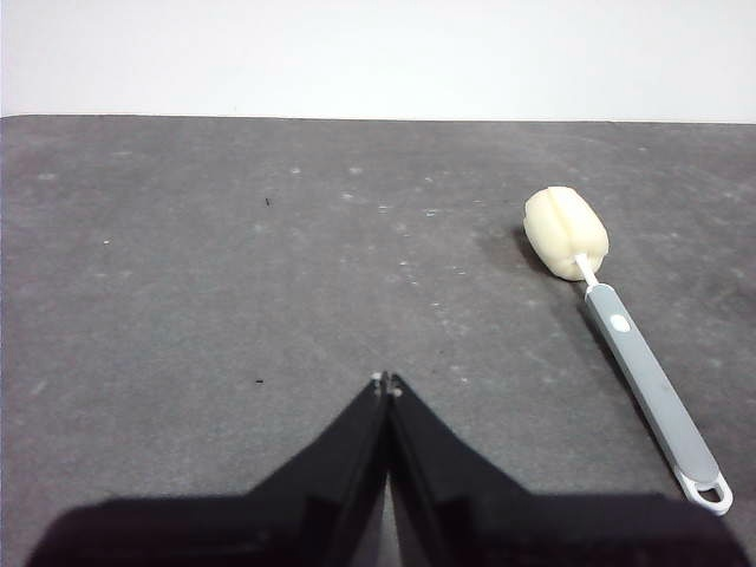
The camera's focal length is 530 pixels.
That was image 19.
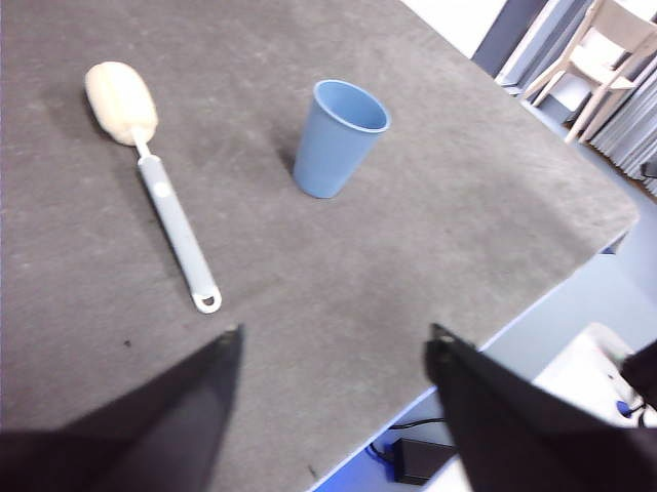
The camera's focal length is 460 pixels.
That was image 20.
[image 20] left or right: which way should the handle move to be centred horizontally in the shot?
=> right
